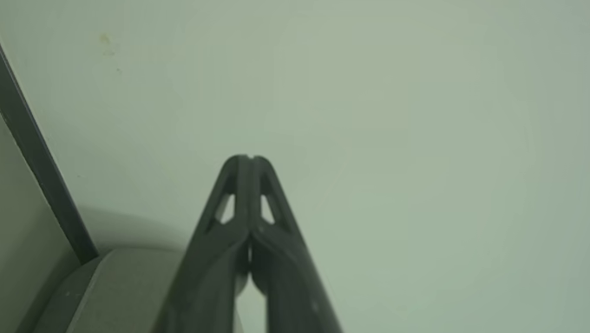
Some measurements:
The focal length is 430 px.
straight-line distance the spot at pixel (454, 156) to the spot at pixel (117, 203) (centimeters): 53.9
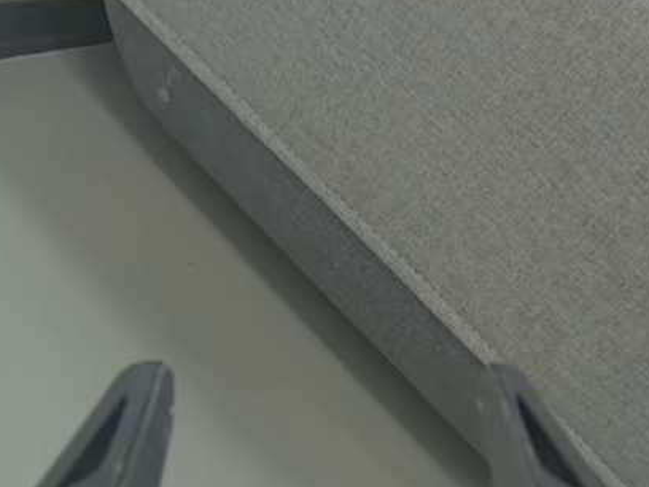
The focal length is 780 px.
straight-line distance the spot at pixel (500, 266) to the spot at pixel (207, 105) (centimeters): 19.8
